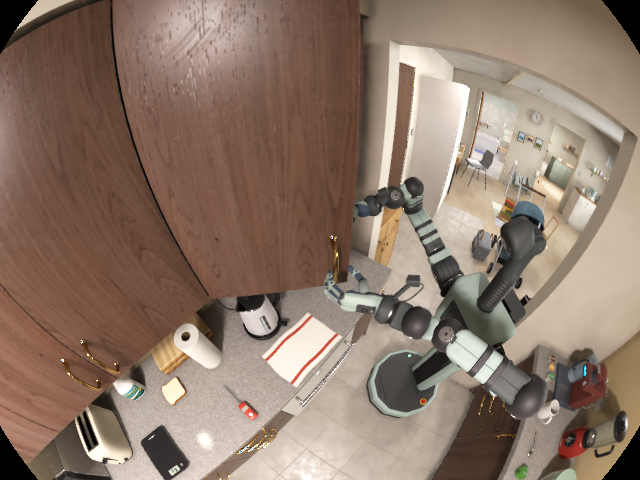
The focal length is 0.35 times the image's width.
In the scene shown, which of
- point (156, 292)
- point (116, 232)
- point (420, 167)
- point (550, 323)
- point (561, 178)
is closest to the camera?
point (116, 232)

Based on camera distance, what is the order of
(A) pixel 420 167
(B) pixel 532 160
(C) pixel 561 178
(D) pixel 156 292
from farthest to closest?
1. (C) pixel 561 178
2. (B) pixel 532 160
3. (A) pixel 420 167
4. (D) pixel 156 292

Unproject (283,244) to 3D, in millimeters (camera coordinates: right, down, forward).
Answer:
(-80, 10, 487)

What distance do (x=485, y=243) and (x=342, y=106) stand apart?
2798 millimetres

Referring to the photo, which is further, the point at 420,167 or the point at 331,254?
the point at 420,167

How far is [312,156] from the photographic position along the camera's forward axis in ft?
1.199

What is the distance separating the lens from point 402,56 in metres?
1.480

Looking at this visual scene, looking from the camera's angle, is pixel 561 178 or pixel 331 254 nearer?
pixel 331 254

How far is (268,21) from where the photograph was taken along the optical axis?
0.202m

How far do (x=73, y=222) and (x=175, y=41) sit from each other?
34.3cm

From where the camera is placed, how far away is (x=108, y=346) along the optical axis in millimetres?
322

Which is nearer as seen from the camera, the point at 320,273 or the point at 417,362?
the point at 320,273

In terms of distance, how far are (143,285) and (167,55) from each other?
456mm

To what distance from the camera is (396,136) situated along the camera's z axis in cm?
209.2

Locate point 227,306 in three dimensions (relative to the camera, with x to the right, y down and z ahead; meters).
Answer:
(-0.469, 0.337, 1.031)

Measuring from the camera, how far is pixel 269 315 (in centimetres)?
86.0

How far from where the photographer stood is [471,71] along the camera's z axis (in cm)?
315.5

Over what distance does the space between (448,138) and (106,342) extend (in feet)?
10.616

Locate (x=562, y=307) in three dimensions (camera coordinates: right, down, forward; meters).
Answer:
(1.134, 0.316, 0.558)

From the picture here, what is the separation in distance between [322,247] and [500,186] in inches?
222.64

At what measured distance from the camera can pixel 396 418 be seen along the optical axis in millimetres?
1231

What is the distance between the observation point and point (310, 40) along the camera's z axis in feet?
0.766

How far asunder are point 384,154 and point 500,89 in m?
5.189
